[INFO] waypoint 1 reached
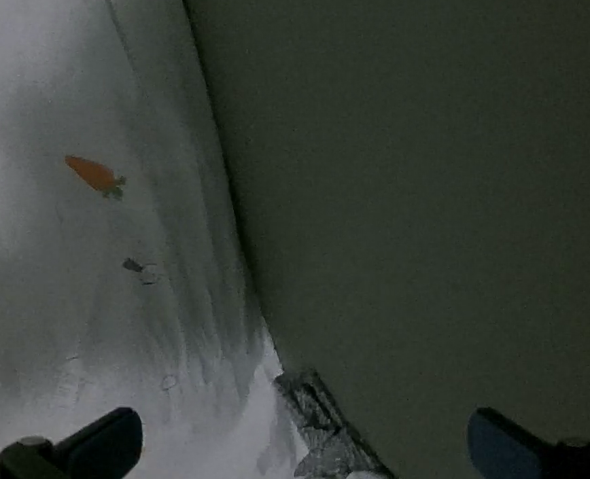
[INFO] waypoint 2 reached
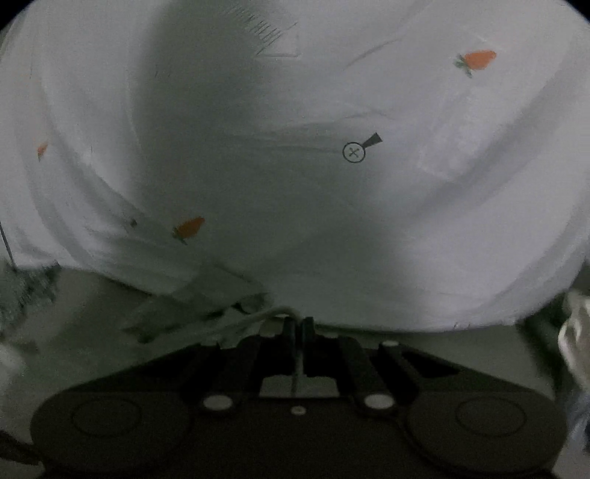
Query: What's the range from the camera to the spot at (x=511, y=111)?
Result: 0.244 m.
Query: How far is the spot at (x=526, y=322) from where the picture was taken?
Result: 0.369 m.
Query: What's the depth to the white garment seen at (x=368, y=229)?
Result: 0.353 m.
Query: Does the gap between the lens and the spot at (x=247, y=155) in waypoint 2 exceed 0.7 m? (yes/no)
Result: No.
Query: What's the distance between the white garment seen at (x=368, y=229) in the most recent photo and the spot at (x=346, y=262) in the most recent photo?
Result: 0.057 m.
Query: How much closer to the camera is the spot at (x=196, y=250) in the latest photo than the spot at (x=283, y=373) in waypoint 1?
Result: 0.301 m.
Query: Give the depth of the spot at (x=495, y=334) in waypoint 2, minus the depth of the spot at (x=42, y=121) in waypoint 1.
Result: -0.081 m.
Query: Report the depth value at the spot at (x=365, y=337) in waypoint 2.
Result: 0.388 m.
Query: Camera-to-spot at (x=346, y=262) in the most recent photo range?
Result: 0.379 m.
